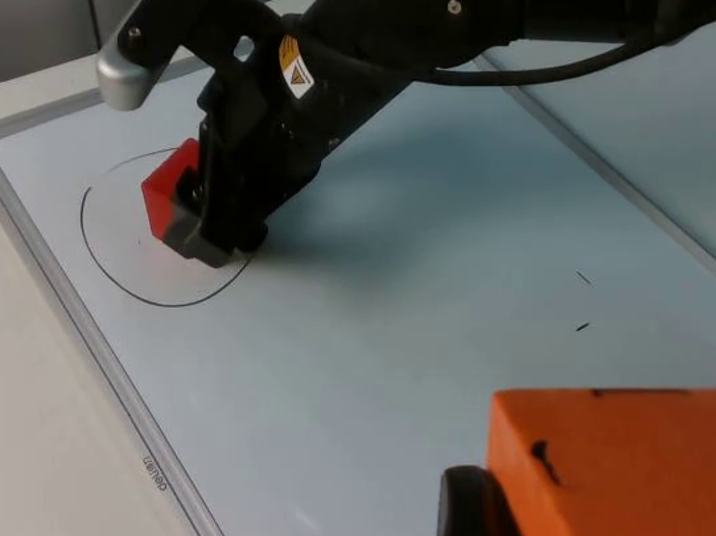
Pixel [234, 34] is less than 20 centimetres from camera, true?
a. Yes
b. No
b
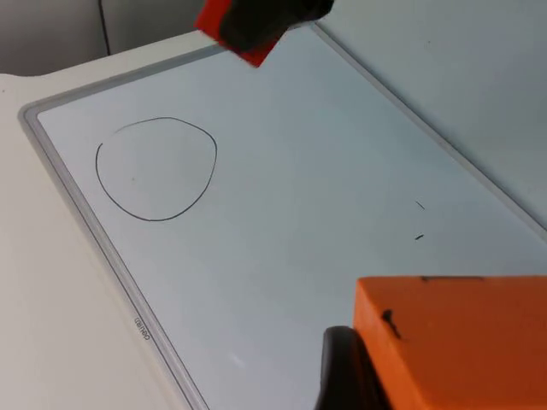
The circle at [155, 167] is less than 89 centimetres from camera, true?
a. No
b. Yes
b
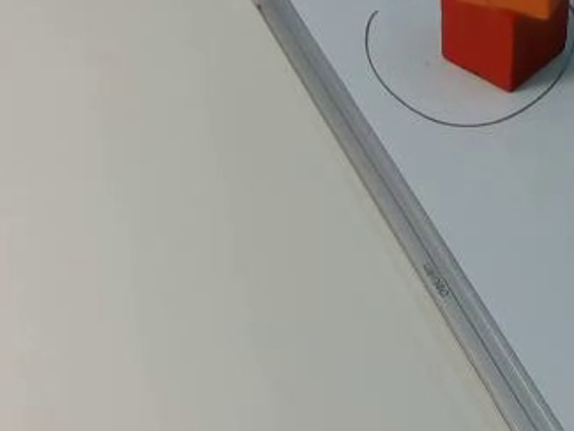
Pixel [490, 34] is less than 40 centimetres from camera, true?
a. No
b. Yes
a
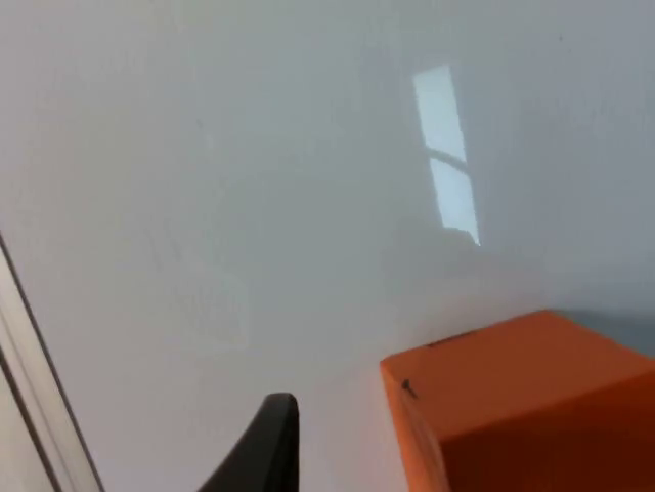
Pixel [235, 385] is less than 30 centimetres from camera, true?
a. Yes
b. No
a
